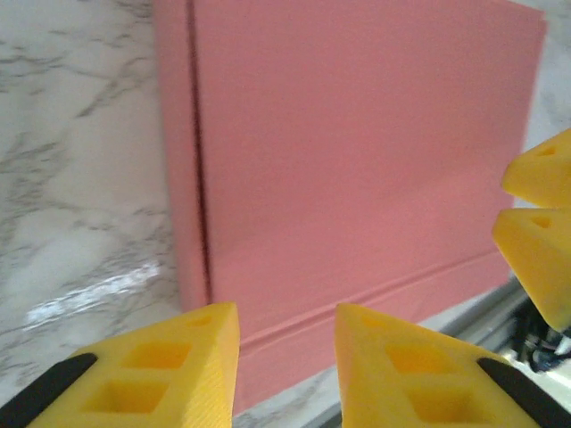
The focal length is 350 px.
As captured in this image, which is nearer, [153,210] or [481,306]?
[153,210]

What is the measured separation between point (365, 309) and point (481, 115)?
0.188m

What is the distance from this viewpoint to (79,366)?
0.061 meters

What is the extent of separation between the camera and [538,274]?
0.375 feet

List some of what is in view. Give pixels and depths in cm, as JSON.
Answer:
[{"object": "paper box", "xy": [357, 152], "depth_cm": 16.6}]

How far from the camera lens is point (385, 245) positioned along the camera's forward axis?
19.0cm

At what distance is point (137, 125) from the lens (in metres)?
0.120

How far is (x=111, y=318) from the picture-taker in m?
0.132

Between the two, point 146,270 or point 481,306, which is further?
point 481,306

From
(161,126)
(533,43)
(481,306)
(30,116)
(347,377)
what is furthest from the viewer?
(481,306)

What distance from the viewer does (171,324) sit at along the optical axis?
0.077 m

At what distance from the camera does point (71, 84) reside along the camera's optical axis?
10.7cm

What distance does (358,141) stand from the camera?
6.50 inches

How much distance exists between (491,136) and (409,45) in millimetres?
98

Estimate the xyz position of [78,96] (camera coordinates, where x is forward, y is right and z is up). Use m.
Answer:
(0.108, -0.064, 0.036)

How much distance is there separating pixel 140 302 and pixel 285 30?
0.120 meters

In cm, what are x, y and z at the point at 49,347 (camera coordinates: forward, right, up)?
(12.3, -8.4, -4.8)

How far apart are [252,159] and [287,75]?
1.42 inches
